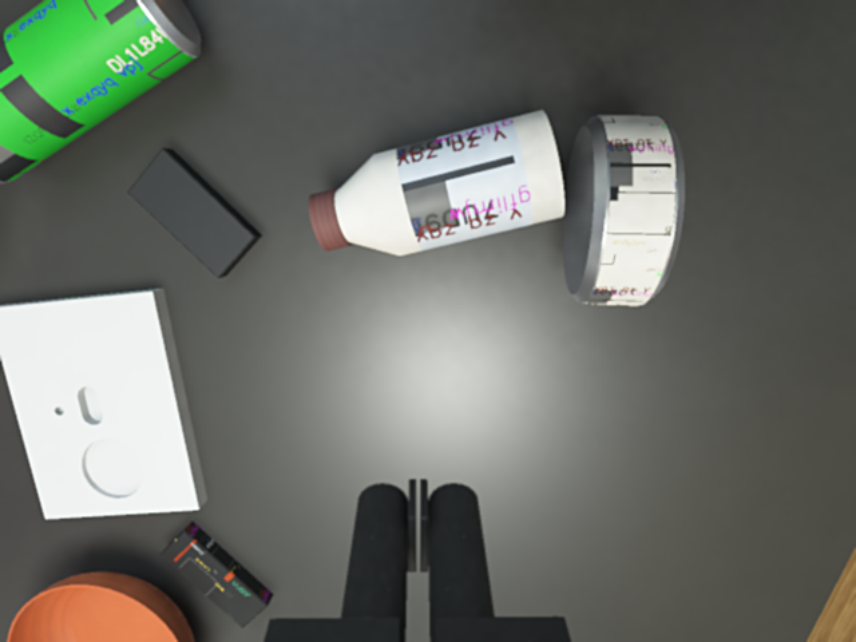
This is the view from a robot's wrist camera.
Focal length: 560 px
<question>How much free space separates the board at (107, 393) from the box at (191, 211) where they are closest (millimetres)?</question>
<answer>33</answer>
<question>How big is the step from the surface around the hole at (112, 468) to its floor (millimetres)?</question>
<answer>4</answer>
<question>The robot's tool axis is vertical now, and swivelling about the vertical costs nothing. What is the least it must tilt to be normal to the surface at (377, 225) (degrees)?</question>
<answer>34</answer>
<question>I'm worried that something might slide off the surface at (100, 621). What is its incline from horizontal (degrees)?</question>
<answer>0</answer>
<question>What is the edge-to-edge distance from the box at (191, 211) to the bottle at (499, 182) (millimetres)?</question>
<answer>41</answer>
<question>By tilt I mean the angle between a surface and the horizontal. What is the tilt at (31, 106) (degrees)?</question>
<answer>36</answer>
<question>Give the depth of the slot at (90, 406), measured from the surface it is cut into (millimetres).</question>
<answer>7</answer>
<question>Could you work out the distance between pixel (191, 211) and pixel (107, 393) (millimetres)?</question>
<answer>124</answer>
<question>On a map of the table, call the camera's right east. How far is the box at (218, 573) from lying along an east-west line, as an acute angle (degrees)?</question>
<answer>45</answer>
